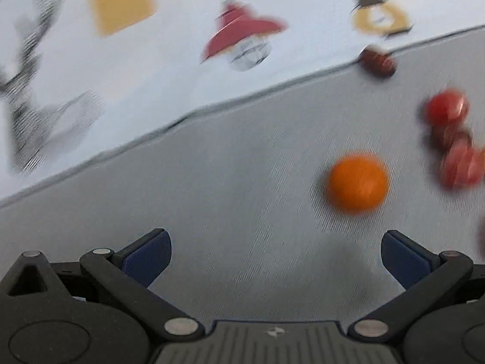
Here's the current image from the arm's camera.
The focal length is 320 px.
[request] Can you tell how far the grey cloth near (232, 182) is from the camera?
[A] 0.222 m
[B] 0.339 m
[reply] A
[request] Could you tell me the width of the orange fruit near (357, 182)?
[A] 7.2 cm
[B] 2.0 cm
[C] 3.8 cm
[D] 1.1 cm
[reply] C
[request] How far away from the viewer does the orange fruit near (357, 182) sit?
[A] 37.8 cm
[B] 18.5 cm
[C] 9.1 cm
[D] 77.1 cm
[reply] B
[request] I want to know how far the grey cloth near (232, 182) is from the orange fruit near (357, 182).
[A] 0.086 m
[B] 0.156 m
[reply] A
